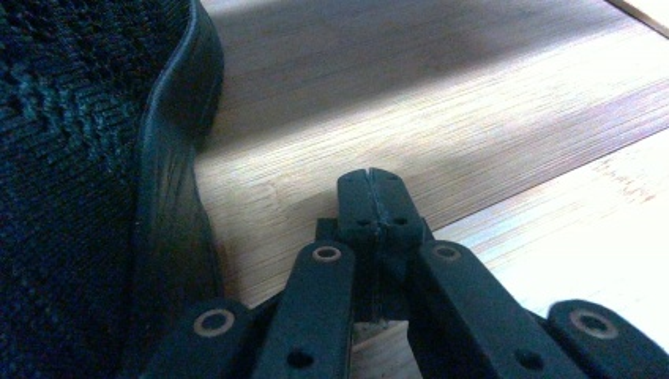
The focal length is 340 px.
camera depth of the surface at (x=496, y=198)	11.8 cm
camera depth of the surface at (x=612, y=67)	15.1 cm
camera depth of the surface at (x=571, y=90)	14.4 cm
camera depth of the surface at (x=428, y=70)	15.3 cm
